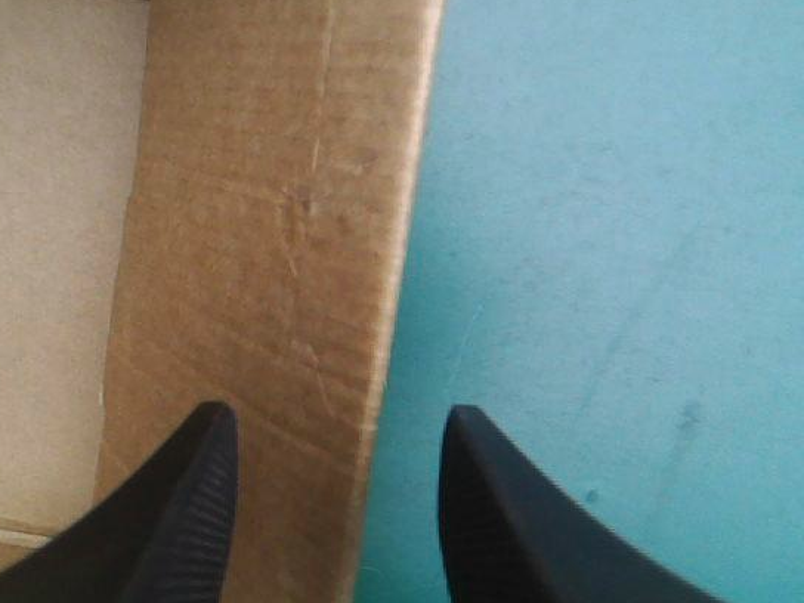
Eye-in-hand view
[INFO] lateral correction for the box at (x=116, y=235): Left.
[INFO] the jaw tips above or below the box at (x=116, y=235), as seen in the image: Below.
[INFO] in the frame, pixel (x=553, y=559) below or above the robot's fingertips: Below.
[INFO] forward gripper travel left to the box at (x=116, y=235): 10.7 centimetres.
